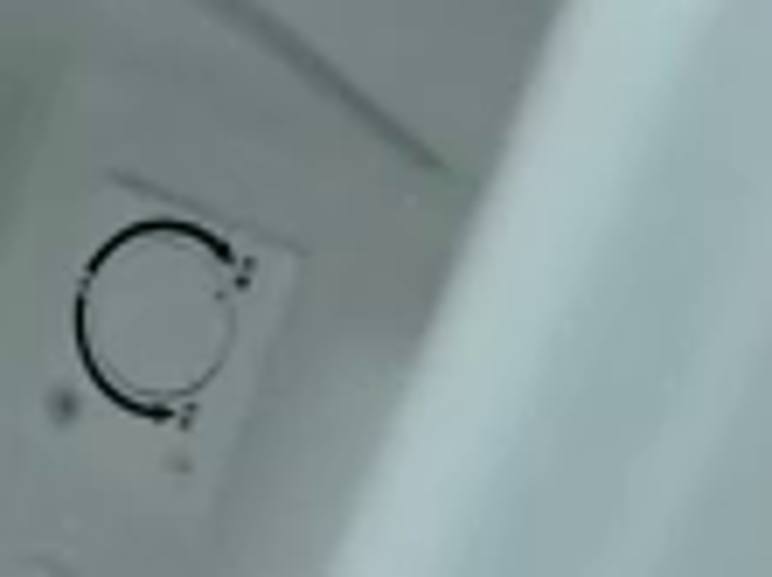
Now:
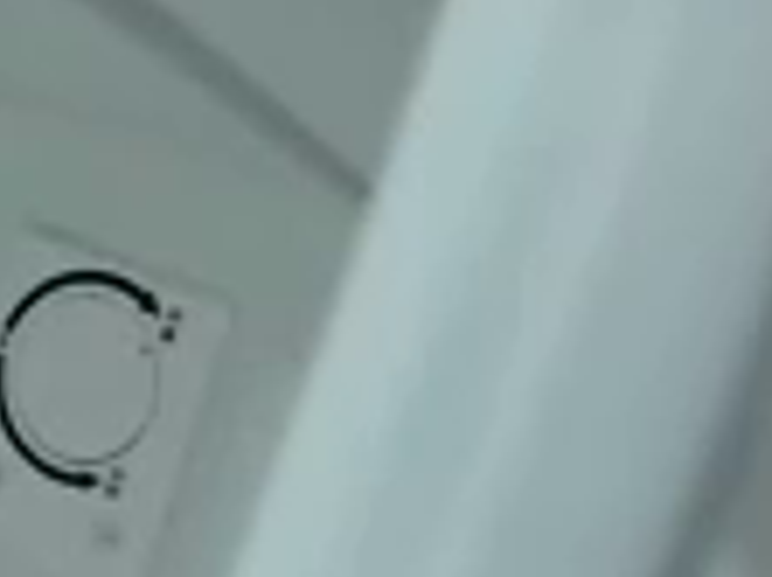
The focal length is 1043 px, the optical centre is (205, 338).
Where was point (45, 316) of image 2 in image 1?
[125, 260]
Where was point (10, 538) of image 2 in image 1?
[87, 464]
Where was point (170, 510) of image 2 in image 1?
[241, 444]
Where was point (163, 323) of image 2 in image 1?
[237, 270]
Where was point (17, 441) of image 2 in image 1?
[96, 375]
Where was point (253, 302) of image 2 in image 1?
[325, 253]
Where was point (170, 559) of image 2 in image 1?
[243, 494]
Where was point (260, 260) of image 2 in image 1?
[334, 218]
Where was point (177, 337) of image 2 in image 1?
[250, 283]
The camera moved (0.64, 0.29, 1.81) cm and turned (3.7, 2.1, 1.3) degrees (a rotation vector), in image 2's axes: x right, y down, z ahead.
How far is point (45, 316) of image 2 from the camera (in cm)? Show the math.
Same point in image 1: (125, 260)
Lens distortion: small
Corrected for the turn = (125, 260) rotated by (-3.7, -2.1, -1.3) degrees = (86, 330)
Disparity in x = 86 - 45 = 41 px
Pixels from centre = 86 - 205 = -119 px
Depth = (focal length * move right - pixels from centre * move ahead) / disparity = (1043 * 0.64 - (-119) * 1.81) / 41 = (667.52 - (-215.39)) / 41 = 882.91 / 41 = 21.5 cm
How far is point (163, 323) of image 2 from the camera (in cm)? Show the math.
Same point in image 1: (237, 270)
Lens distortion: small
Corrected for the turn = (237, 270) rotated by (-3.7, -2.1, -1.3) degrees = (198, 337)
Disparity in x = 198 - 163 = 35 px
Pixels from centre = 198 - 205 = -7 px
Depth = (focal length * move right - pixels from centre * move ahead) / disparity = (1043 * 0.64 - (-7) * 1.81) / 35 = (667.52 - (-12.67)) / 35 = 680.19 / 35 = 19.4 cm
